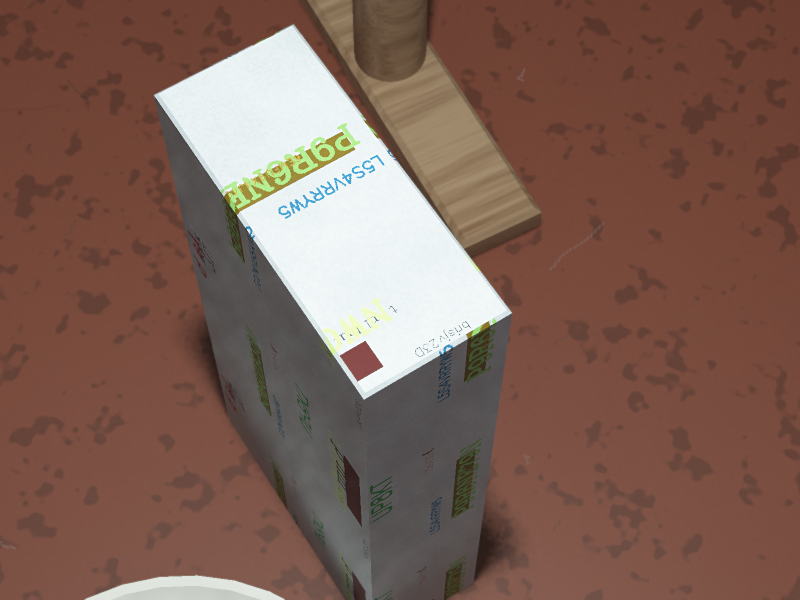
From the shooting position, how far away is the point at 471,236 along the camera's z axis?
0.526 m

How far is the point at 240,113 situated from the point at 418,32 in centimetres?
20.2

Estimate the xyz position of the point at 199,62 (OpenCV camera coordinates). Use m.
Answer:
(-0.072, -0.085, 0.573)

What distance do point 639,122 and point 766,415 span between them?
0.116 m

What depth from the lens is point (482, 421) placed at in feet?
1.208

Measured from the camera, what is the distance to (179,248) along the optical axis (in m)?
0.538

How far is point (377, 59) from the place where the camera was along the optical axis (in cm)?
54.4

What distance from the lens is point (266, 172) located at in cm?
33.9

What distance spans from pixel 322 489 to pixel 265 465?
0.246ft

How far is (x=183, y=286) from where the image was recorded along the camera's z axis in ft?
1.742

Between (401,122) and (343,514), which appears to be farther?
(401,122)

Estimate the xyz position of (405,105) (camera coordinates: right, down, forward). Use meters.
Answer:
(0.002, -0.067, 0.550)

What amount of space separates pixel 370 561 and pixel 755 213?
0.212 m

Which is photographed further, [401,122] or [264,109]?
[401,122]

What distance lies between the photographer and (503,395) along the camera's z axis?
0.513 meters

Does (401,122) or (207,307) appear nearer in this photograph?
(207,307)

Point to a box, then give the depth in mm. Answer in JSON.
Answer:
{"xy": [339, 320], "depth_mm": 323}

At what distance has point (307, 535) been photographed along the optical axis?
0.483 metres
